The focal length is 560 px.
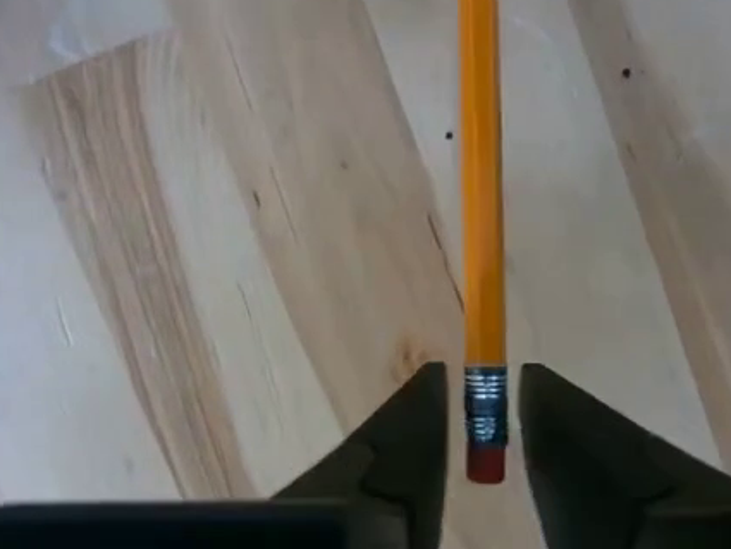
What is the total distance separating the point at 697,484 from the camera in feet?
0.185

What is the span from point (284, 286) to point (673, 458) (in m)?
0.093

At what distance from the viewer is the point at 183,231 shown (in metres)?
0.138

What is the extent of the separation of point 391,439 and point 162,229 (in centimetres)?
9.0

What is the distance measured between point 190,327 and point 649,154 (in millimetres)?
115

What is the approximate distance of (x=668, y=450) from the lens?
0.065 m

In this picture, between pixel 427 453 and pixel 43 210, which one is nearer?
pixel 427 453

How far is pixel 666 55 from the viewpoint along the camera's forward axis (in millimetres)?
120

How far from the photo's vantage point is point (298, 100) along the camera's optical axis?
0.132 metres

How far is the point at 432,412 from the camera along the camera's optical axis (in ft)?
0.264

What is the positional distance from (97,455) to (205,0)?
0.111m

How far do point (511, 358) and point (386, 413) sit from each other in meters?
0.056

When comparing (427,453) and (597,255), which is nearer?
(427,453)

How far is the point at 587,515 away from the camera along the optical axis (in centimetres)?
6.7

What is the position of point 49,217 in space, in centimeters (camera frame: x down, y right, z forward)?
(-1.3, -7.5, 14.4)

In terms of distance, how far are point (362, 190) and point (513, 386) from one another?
0.058 metres

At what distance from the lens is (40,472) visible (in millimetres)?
147

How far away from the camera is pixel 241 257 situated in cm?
13.6

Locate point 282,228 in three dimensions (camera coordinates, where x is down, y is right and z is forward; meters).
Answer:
(-0.011, -0.019, 0.134)

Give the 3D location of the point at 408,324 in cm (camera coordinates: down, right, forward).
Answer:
(1.2, 1.0, 13.0)

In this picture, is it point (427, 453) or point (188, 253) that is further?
point (188, 253)

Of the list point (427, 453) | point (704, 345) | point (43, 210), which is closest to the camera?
point (427, 453)

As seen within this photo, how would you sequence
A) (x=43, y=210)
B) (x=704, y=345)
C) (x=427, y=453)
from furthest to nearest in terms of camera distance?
1. (x=43, y=210)
2. (x=704, y=345)
3. (x=427, y=453)
